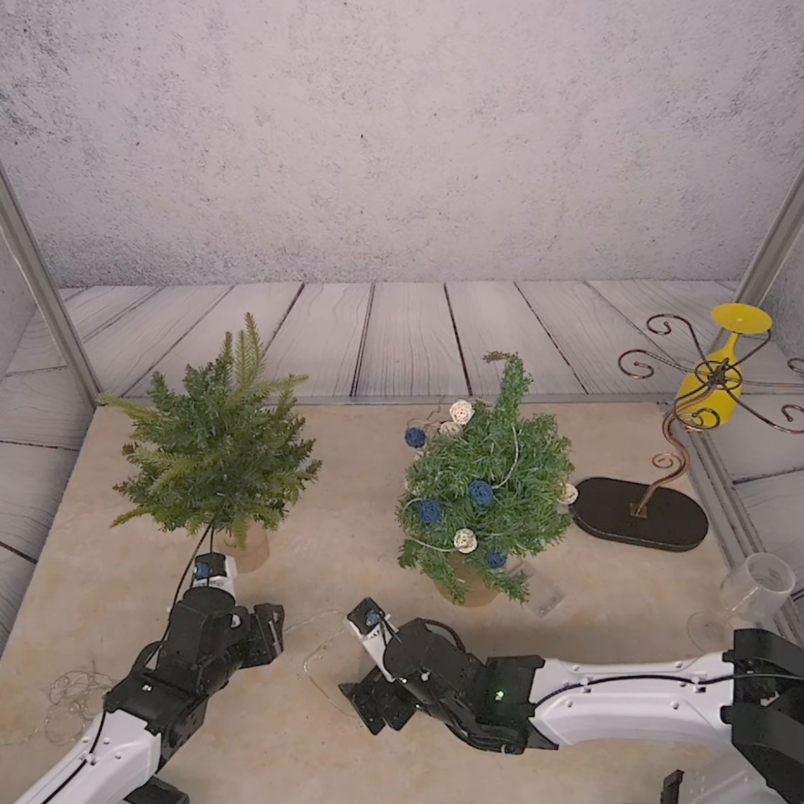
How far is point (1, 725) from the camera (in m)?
0.847
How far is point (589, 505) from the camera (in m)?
1.054
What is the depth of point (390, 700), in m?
0.724
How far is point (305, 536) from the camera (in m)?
1.040
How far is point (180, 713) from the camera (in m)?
0.604
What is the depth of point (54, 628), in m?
0.948
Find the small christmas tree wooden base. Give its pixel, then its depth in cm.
(465, 579), 83.5 cm
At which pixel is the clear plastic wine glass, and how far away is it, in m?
(759, 584), 0.775 m
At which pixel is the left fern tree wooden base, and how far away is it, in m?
(223, 448), 0.722 m
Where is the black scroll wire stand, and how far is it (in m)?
(718, 385), 0.822 m
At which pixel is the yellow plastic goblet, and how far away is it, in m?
(709, 394), 0.840 m
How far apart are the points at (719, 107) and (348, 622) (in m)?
0.852
